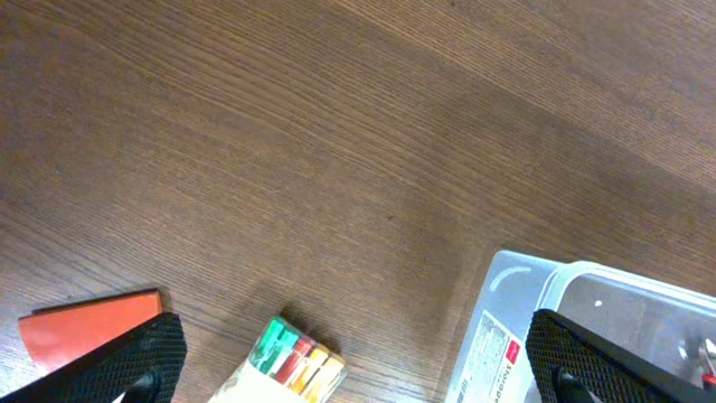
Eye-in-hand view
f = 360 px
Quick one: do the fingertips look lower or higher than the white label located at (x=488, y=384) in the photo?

higher

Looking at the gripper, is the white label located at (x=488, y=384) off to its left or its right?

right

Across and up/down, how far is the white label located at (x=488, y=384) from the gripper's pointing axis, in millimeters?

right: 84 millimeters; down: 134 millimeters

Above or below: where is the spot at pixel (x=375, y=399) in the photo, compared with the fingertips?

below

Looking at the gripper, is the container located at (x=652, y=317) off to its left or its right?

right

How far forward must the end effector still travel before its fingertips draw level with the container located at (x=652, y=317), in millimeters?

168 millimeters

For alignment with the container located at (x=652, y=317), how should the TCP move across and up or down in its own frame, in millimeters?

right: 258 millimeters; down: 157 millimeters

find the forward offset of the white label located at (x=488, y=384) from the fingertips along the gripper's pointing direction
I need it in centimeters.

8.6 centimeters

